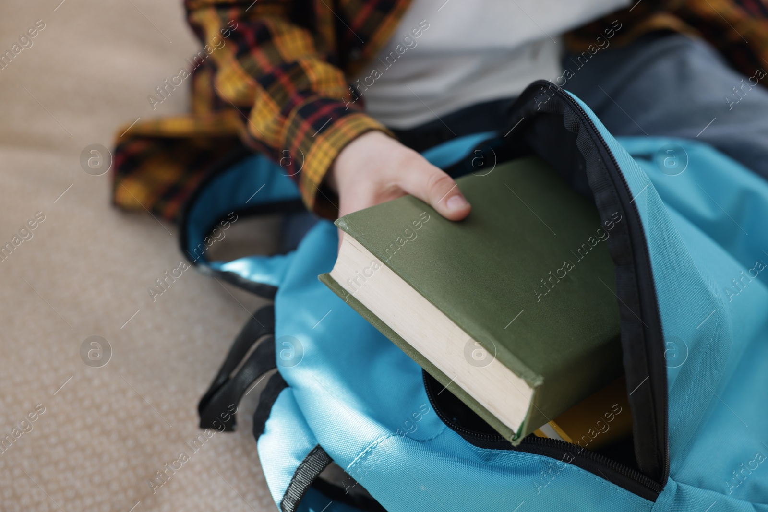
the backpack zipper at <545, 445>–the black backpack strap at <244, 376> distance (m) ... 0.21
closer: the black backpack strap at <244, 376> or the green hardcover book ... green hardcover book
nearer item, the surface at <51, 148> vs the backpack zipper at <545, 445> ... backpack zipper at <545, 445>
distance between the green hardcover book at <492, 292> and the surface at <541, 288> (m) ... 0.03
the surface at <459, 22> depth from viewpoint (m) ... 0.66
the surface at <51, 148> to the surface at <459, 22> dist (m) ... 0.39
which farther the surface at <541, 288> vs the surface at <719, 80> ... surface at <719, 80>
